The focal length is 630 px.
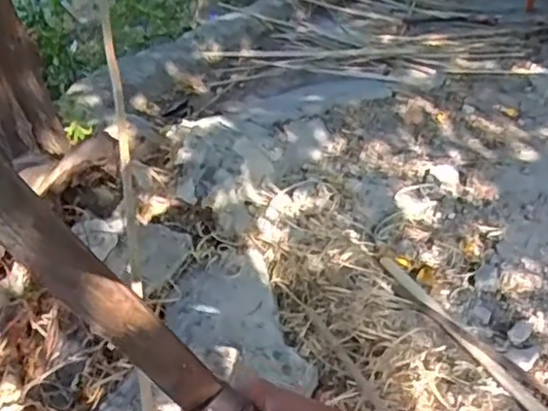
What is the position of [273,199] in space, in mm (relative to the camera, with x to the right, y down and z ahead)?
(-1, -13, 1590)

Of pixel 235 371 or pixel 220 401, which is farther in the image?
pixel 235 371

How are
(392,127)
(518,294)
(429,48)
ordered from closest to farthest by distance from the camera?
(518,294), (392,127), (429,48)

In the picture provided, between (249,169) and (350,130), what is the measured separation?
1.637 feet

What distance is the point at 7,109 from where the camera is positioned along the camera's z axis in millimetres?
1503

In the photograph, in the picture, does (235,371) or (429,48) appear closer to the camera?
(235,371)

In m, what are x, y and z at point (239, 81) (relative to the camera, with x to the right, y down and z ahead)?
(-0.150, -0.535, 2.822)

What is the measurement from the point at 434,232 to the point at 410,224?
6.2 centimetres

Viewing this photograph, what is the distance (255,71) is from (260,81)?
169 millimetres

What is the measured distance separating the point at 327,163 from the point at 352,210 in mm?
245

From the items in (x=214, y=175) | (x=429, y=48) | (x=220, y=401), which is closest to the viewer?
(x=220, y=401)

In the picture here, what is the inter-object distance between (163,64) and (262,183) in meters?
1.336

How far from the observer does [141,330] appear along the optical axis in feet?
1.098

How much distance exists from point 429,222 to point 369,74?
1.060 metres

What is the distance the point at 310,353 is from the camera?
1169 millimetres

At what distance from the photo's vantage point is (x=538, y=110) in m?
2.095

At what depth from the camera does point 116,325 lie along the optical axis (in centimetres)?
33.8

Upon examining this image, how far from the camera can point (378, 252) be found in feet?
4.843

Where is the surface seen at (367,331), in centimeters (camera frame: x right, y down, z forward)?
(18.2, 24.5, 121.3)

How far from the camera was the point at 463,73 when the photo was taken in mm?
2424

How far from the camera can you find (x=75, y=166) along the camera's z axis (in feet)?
3.813

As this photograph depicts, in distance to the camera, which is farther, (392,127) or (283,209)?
(392,127)

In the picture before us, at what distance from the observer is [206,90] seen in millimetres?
2691
